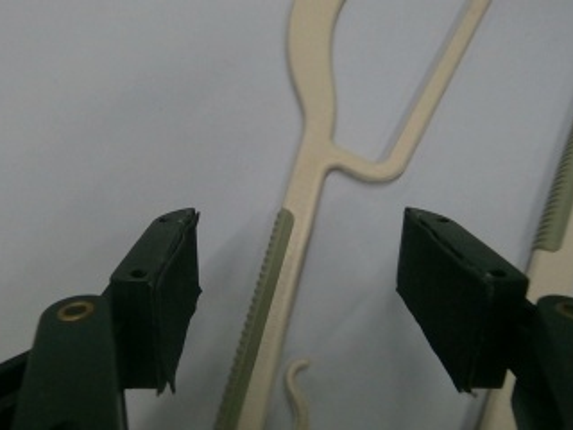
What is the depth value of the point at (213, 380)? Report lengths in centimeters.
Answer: approximately 10.9 centimeters
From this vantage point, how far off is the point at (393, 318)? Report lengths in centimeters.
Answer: approximately 11.8 centimeters
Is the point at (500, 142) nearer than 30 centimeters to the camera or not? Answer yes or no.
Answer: yes
